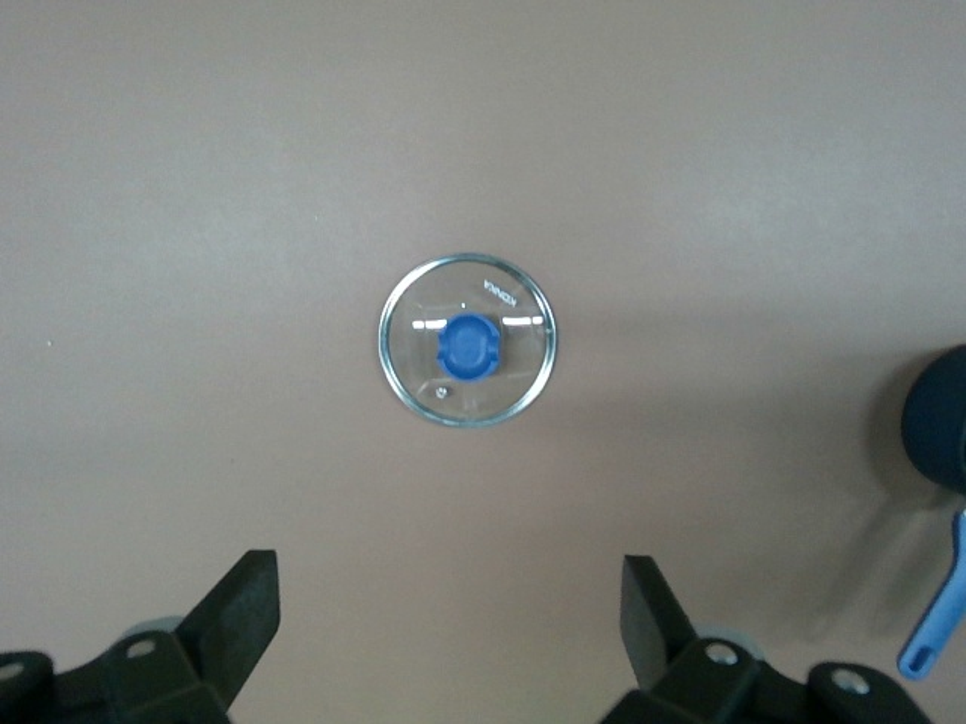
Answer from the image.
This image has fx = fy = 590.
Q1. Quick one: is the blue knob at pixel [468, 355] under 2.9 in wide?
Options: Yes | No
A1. Yes

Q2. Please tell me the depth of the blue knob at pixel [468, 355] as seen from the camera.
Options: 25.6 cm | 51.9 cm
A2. 51.9 cm

